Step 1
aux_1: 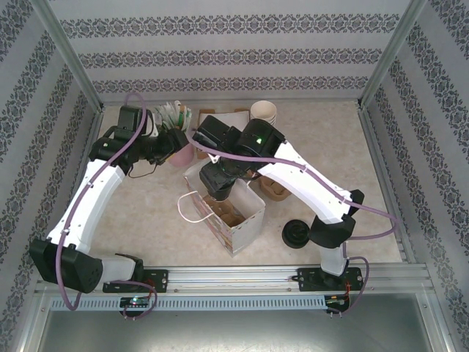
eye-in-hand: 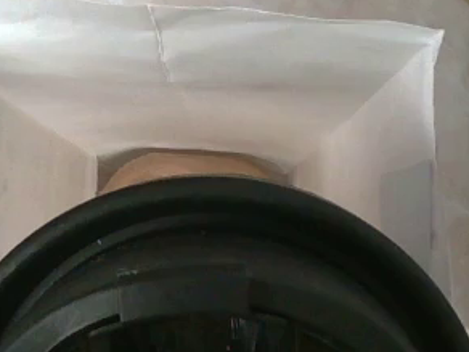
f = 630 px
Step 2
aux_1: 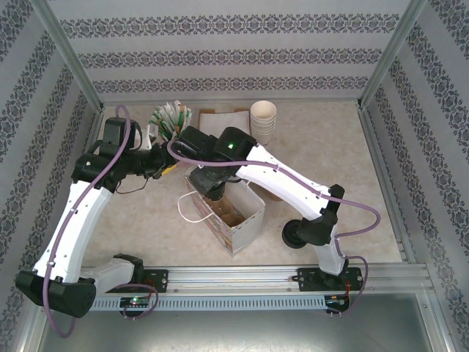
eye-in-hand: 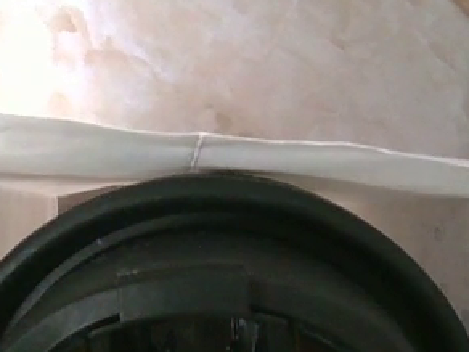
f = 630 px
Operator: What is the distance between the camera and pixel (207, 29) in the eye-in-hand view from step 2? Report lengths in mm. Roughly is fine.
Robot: 347
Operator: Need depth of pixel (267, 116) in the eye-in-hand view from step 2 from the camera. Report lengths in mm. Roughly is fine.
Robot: 348
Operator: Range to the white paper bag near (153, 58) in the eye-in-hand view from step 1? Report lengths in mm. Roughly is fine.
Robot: 160
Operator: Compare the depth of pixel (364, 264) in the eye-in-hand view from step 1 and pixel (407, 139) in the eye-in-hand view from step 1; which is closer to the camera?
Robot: pixel (364, 264) in the eye-in-hand view from step 1
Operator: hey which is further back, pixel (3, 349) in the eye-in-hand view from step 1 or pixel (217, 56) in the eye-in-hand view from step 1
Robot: pixel (217, 56) in the eye-in-hand view from step 1
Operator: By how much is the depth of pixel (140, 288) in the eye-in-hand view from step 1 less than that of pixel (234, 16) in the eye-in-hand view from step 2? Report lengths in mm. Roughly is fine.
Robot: 274
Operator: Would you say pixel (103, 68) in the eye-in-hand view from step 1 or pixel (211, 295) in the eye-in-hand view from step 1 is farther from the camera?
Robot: pixel (103, 68) in the eye-in-hand view from step 1
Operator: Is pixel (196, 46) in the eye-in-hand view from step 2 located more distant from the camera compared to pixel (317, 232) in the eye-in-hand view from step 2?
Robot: yes
